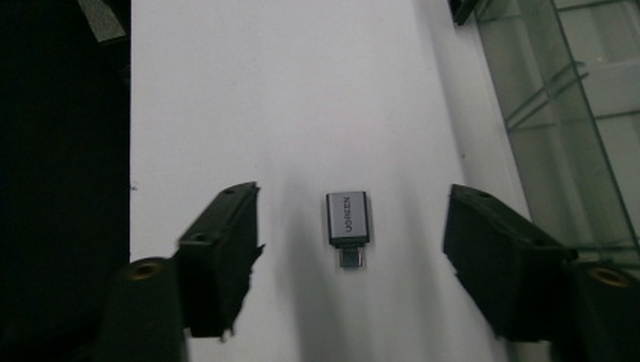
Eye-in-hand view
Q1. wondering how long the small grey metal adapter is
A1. 2.6 centimeters

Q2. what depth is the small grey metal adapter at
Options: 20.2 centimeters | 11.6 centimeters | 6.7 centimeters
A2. 11.6 centimeters

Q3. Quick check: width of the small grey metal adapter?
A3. 1.3 centimeters

